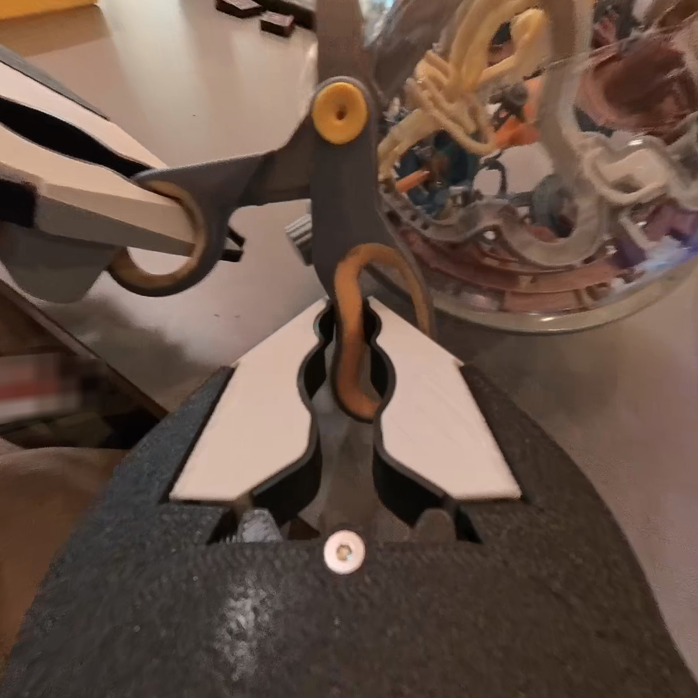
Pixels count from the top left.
> Can you measure the point at (300,32) to the point at (459,632)? Measure in centimeters.
67.4cm
> Distance of the point at (491,307) from the lens? Measure in centimeters.
15.3cm
> What is the depth value of the point at (459,632)? Measure in centimeters.
4.6cm
> Please estimate how far the point at (491,307) lies from the point at (389,343). Measure in centimeters.
7.2cm
> Guess how far the point at (389,343) is from the lens. Measure in centimeters.
10.5cm
> I need to know: is the point at (679,365) over 50cm from the camera?
nope
> What's the z-distance of the point at (184,536) from the camera? Measure in centimeters.
6.0cm
> What's the range from the camera to the point at (326,520)? Measure in centimeters.
14.6cm
